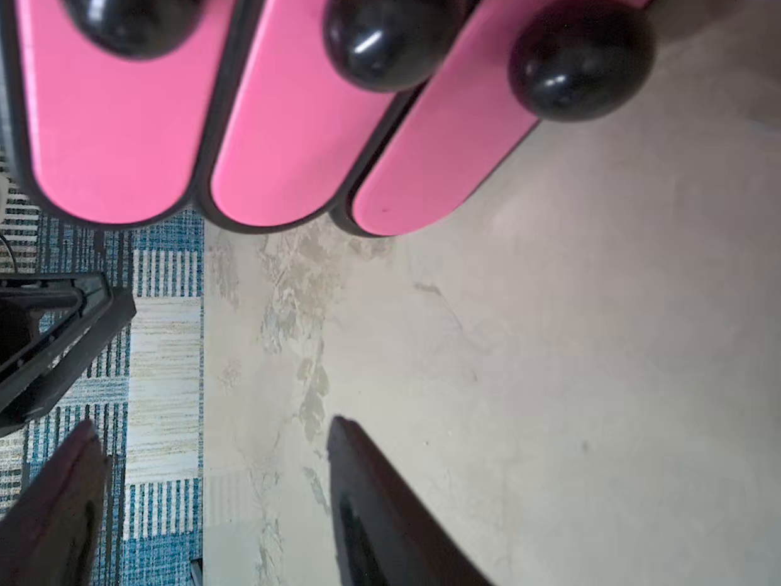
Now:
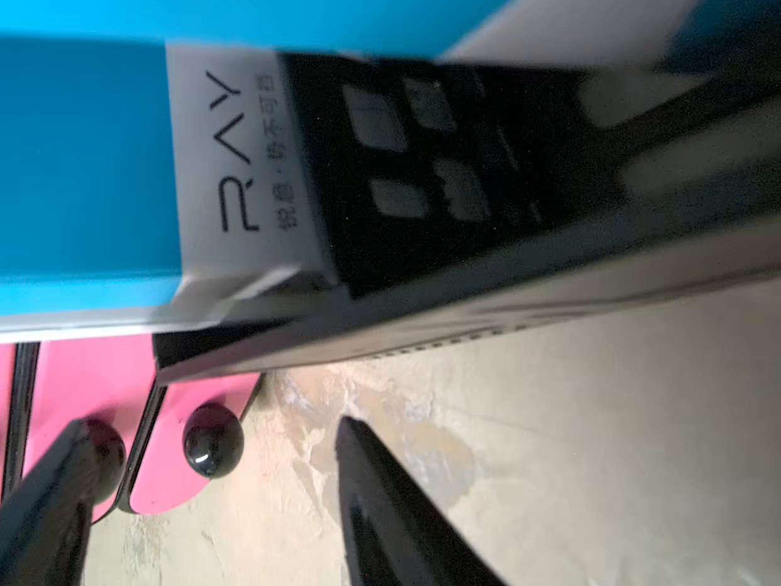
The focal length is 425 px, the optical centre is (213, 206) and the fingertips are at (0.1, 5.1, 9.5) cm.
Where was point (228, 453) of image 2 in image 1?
[618, 72]
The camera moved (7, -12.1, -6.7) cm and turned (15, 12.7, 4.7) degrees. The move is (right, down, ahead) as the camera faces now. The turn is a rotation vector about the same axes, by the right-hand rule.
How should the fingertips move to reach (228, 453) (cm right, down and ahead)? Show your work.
Match in image 1: (618, 72)
Lens distortion: small
Corrected for the turn = (618, 72) rotated by (-15, -12.7, -4.7) degrees = (449, 176)
Shift in y = 176 - 453 = -277 px
Pixels from centre = 176 - 206 = -30 px
Depth = (focal length * move down - pixels from centre * move ahead) / shift = (425 * (-12.1) - (-30) * (-6.7)) / (-277) = (-5142.5 - 201) / (-277) = -5343.5 / (-277) = 19.3 cm
Right of the camera: about 0.7 cm
Down from the camera: about 10.5 cm
From the fingertips = (right, down, depth) - fingertips = (0.7, 10.5, 19.3) - (0.1, 5.1, 9.5) = (0.6, 5.4, 9.8) cm
Between the fingers? no
